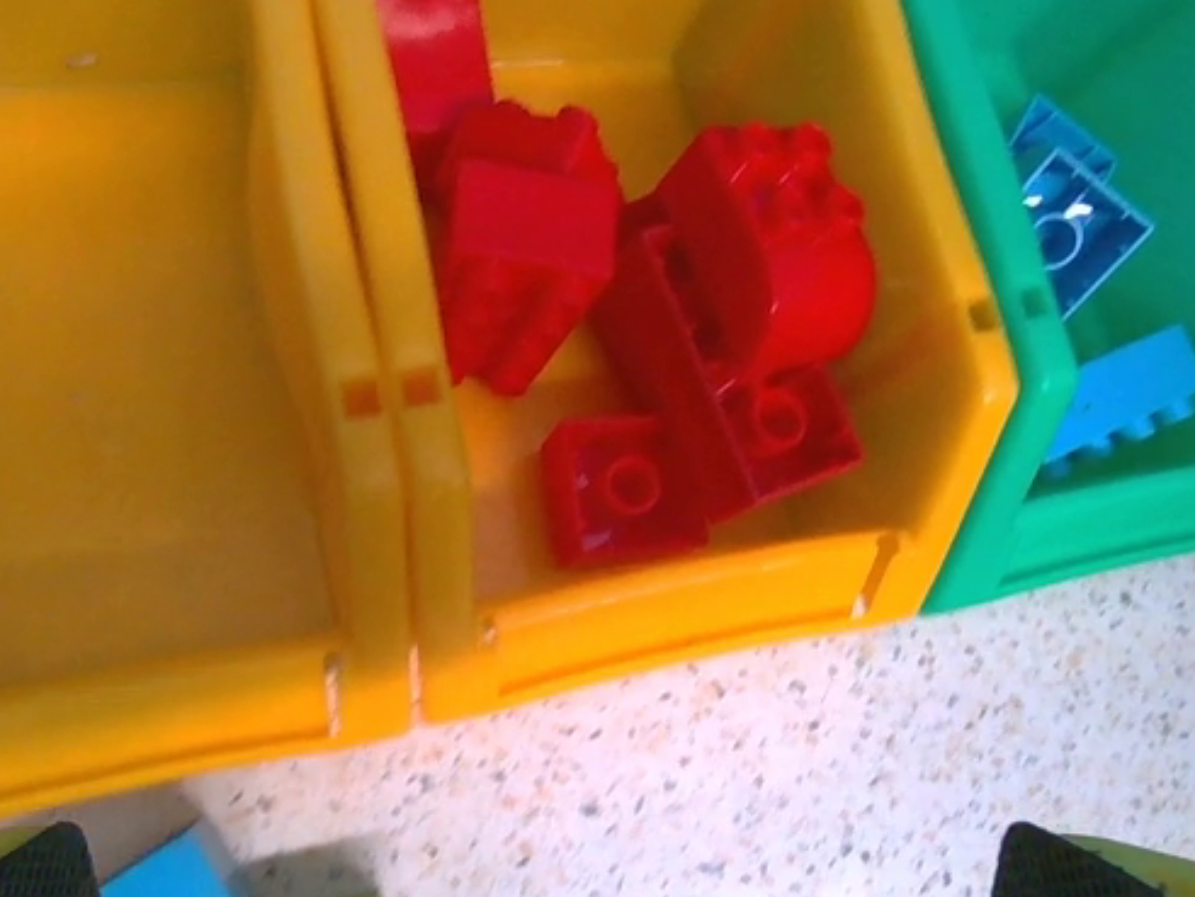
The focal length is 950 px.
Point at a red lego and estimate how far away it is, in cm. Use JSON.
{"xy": [620, 499], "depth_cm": 21.9}
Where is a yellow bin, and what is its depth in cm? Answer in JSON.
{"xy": [669, 42], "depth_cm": 26.1}
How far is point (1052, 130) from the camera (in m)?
0.270
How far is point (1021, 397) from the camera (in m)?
0.184
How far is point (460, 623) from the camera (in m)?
0.175
